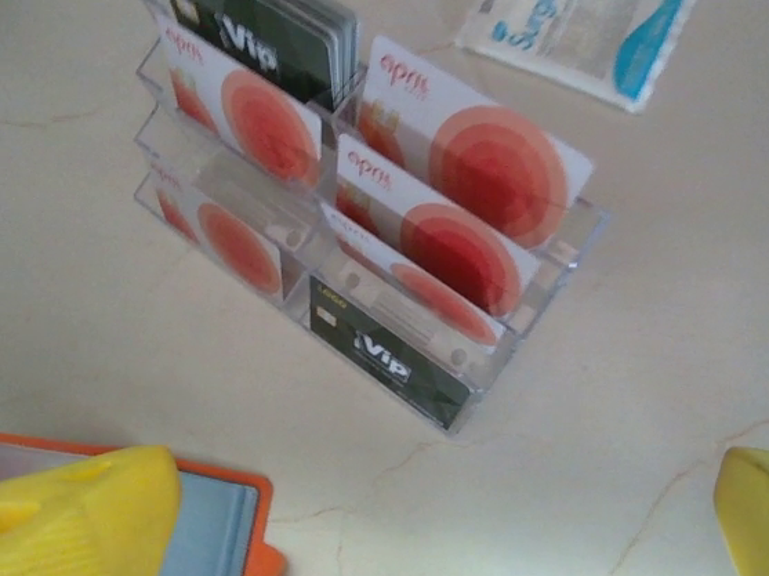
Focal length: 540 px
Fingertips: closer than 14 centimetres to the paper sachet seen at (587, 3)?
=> no
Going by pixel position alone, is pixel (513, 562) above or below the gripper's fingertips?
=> below
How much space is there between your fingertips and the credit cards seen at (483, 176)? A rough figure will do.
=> 12 centimetres
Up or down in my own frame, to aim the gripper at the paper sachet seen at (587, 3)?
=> up
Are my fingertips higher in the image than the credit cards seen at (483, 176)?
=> no
